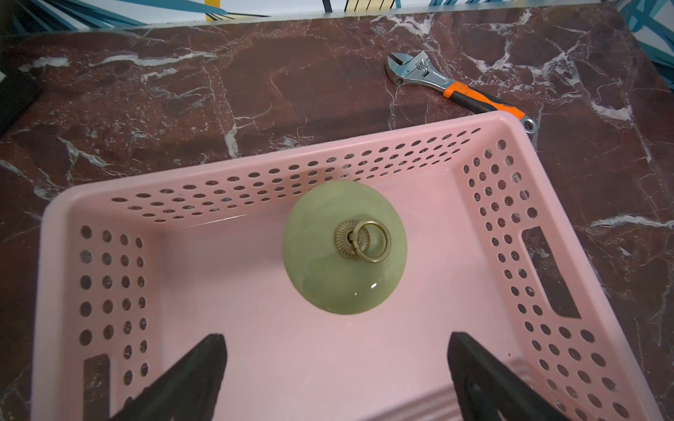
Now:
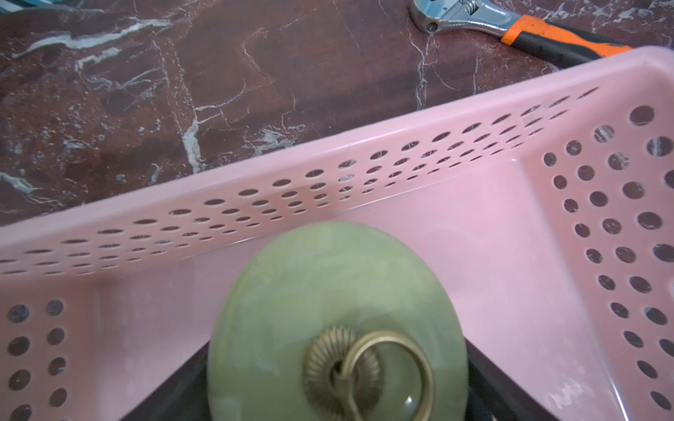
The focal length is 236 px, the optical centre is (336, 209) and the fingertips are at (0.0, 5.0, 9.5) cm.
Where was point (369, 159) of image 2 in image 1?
[361, 155]
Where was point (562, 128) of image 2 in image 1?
[469, 150]
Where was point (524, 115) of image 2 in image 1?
[444, 139]
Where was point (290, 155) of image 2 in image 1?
[311, 149]
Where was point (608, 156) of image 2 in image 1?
[491, 166]
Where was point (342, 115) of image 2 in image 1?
[339, 132]
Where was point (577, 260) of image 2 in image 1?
[481, 230]
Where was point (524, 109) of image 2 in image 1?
[443, 135]
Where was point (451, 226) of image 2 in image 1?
[409, 208]
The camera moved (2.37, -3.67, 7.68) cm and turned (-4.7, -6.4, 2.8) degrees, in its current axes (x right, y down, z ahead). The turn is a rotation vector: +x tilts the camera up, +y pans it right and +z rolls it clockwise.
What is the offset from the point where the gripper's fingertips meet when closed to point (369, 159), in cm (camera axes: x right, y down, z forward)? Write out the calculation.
In image 1: (361, 155)
Lens distortion: small, but non-square pixels can throw off triangulation
Depth by eye ≈ 10.6 cm
Right of the camera = (x − centre x) × depth ÷ focal length = (369 − 336) × 10.6 ÷ 236 = 1.5 cm
Down from the camera = (y − centre y) × depth ÷ focal length = (159 − 209) × 10.6 ÷ 236 = -2.2 cm
Offset = (right, down, depth) − fingertips = (1.5, -2.2, 10.6) − (0.0, 5.0, 9.5) = (1.5, -7.2, 1.1) cm
Would the fingertips close on that exact spot? no
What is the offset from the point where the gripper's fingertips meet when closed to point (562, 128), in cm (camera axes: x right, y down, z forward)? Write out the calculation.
In image 1: (469, 150)
Lens distortion: small
With the camera's turn undone = (469, 150) rotated by (4.7, 6.4, -2.8) degrees = (507, 116)
Shift in x = 507 − 562 = -55 px
Pixels from centre = 507 − 336 = 171 px
Depth = (focal length × move right − pixels from centre × move ahead) ÷ shift = (236 × 2.37 − 171 × 7.68) ÷ (-55) = (559.32 − 1313.28) ÷ (-55) = -753.96 ÷ (-55) = 13.7 cm
Right of the camera ≈ 13.2 cm
Down from the camera ≈ -4.4 cm
Offset = (right, down, depth) − fingertips = (13.2, -4.4, 13.7) − (0.0, 5.0, 9.5) = (13.2, -9.4, 4.2) cm
Would the fingertips close on that exact spot? no
